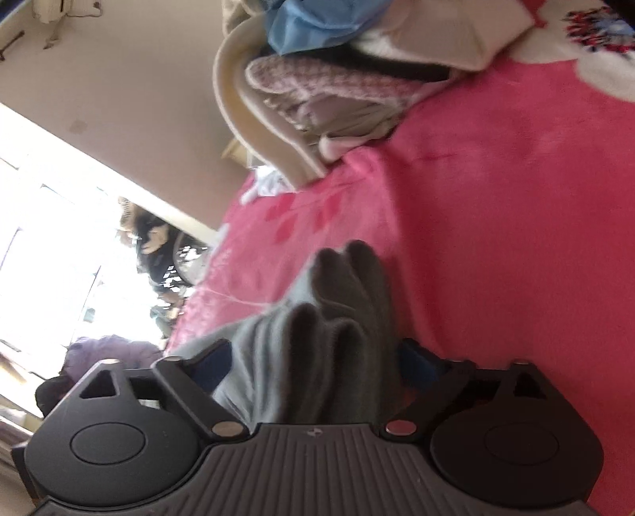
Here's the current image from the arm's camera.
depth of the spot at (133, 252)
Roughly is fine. Around 1810 mm.
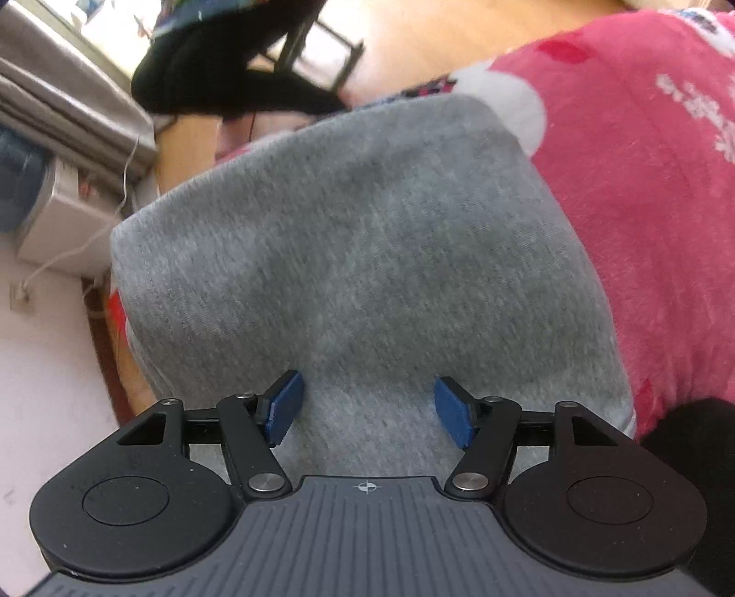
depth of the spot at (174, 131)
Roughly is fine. Around 895 mm.
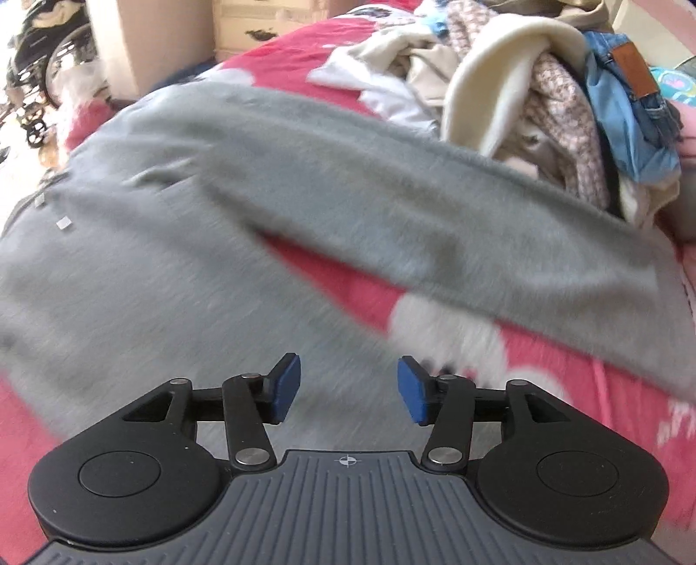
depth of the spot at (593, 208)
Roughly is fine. Around 275 mm.
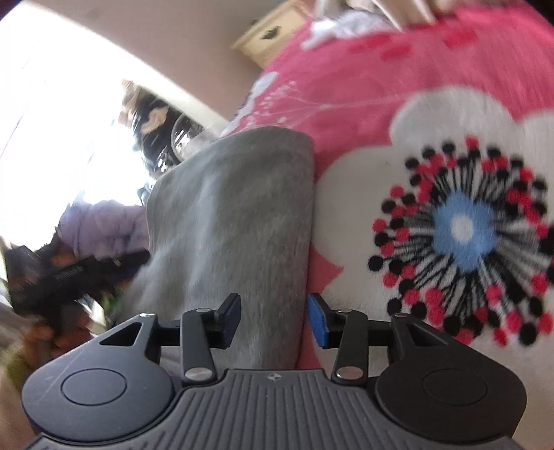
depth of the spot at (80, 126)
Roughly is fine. Around 1951 mm.
